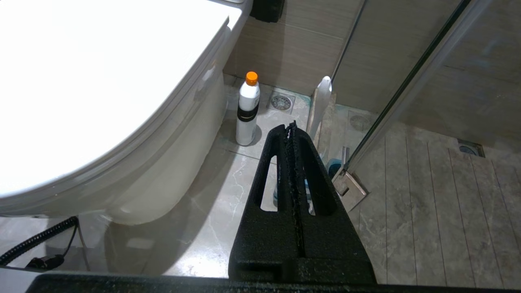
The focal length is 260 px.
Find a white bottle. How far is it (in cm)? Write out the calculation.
Position in the image: (248, 110)
Opposite edges: (237, 107), (258, 109)
Size in pixels = √((258 − 237)² + (109 − 107)²) = 21 px
True size ≈ 5.8 cm
Depth = focal length × true size ÷ size in pixels = 260 × 5.8 ÷ 21 = 71.8 cm
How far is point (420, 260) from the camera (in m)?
0.724
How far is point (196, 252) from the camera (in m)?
0.690
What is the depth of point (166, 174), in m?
0.649
